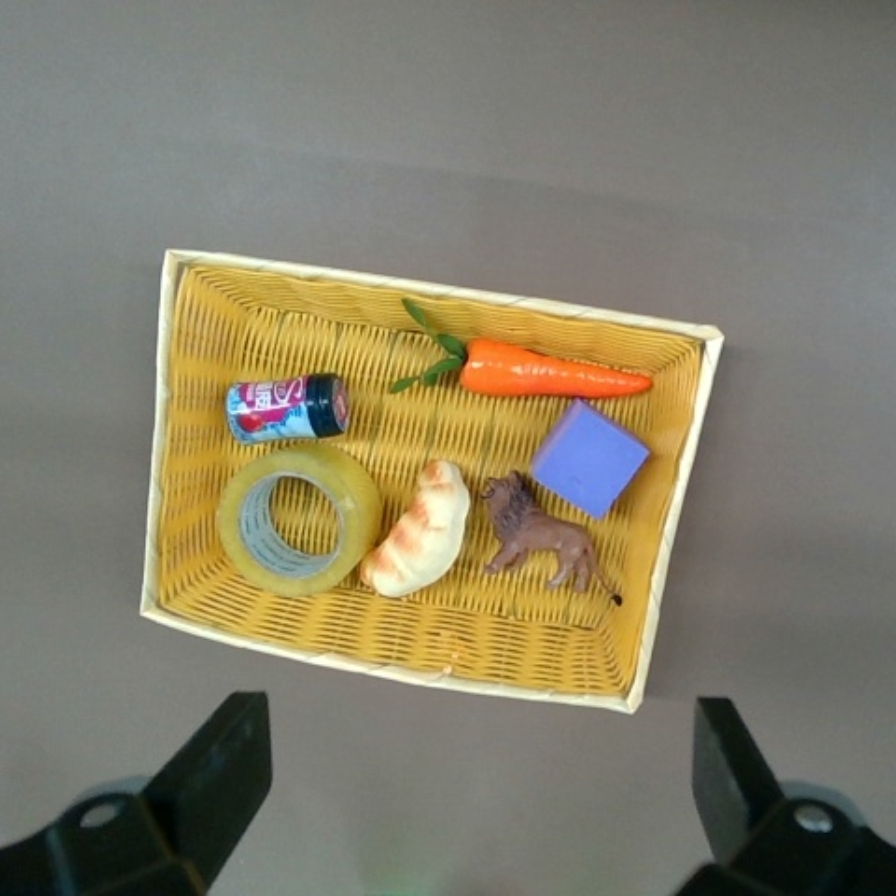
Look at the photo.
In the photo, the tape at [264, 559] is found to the left of the gripper.
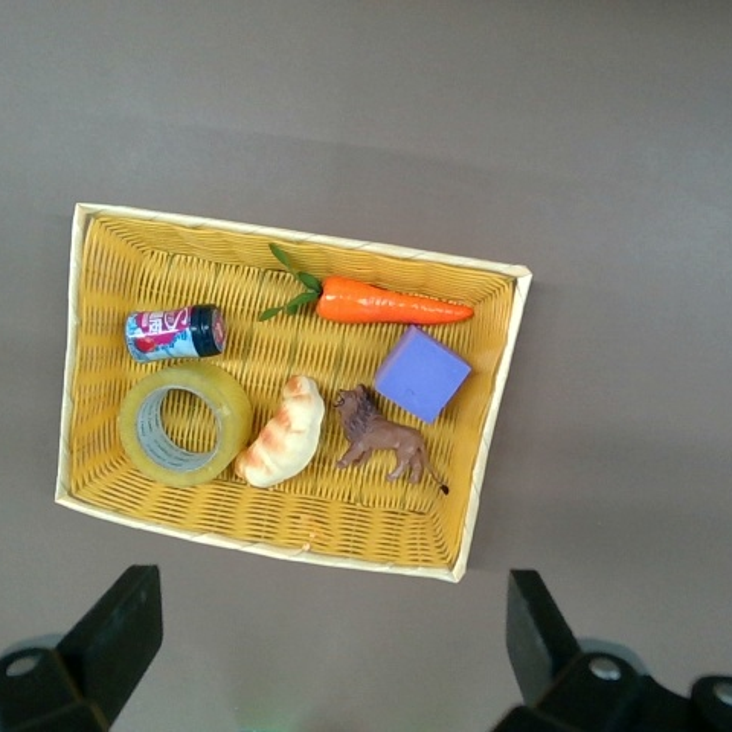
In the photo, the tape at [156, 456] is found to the left of the gripper.
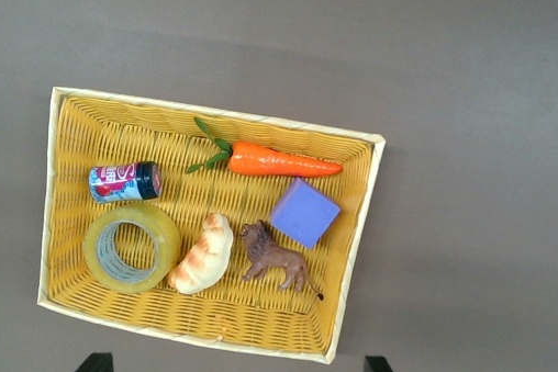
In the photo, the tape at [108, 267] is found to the left of the gripper.
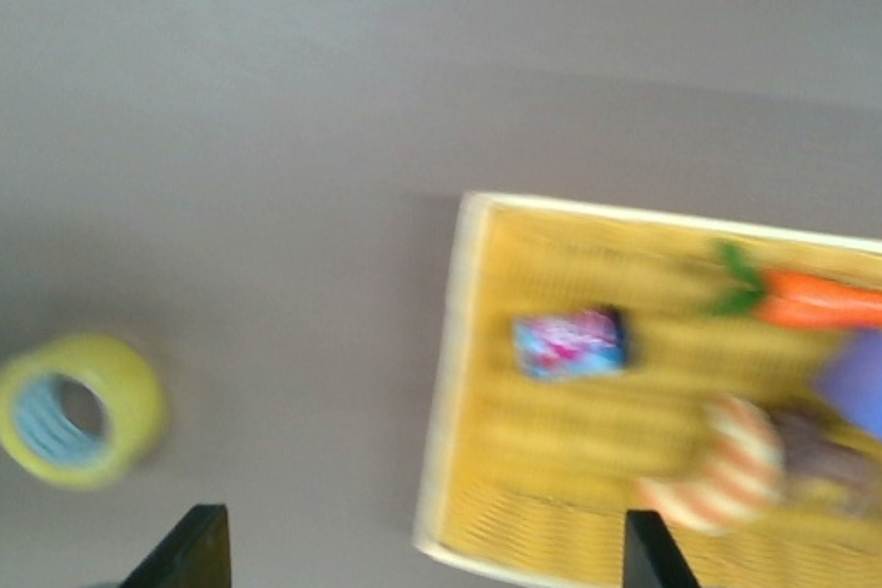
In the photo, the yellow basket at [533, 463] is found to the right of the gripper.
